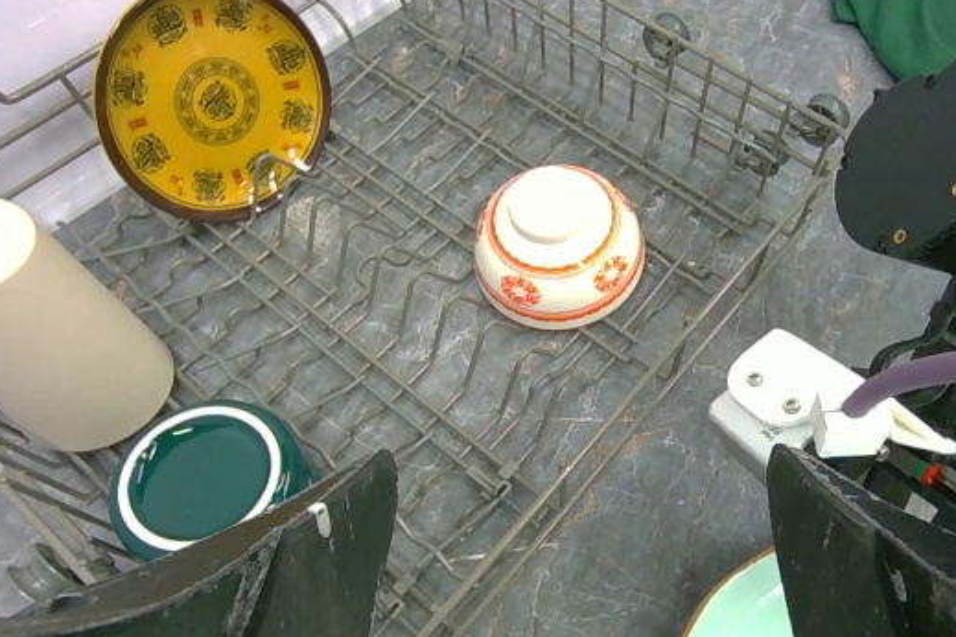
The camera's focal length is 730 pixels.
Suppose the tall beige cup leans over sideways onto the dark green mug. Which side of the tall beige cup should be propped, left or right, camera's view?
right

For the dark green mug to have a larger x coordinate than the tall beige cup, which way must the x-axis increase across the image: left or right?
right

Would panning the wrist camera slightly left bring the small yellow dark-patterned plate at pixel (210, 96) nearer the image centre?
yes

